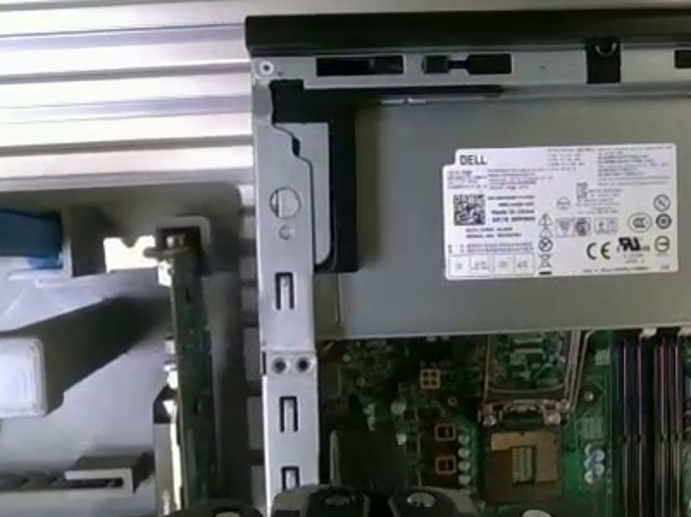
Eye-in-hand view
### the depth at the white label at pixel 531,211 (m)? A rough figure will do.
0.22 m

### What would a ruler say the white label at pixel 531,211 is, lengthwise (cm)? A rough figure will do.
8 cm

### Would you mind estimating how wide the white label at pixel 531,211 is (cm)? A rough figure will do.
4 cm

